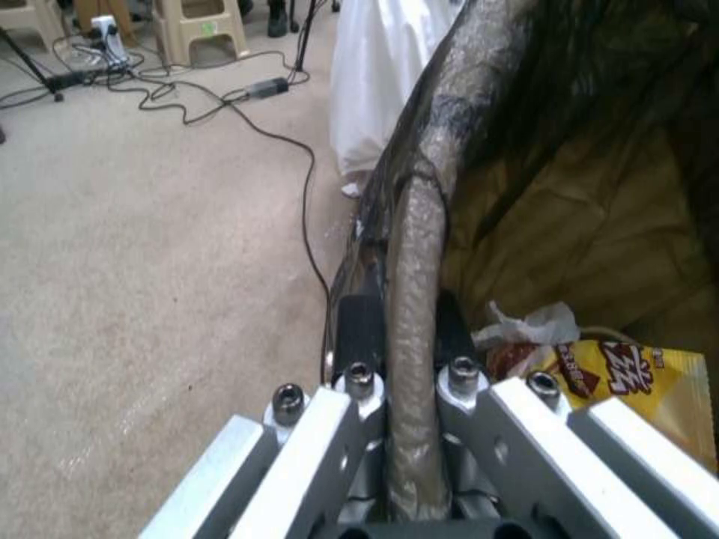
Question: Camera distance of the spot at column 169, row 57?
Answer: ~1533 mm.

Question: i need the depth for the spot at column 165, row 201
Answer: ~904 mm.

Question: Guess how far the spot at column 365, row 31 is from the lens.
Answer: ~546 mm.

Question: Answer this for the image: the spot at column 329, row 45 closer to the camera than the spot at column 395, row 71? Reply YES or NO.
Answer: NO.

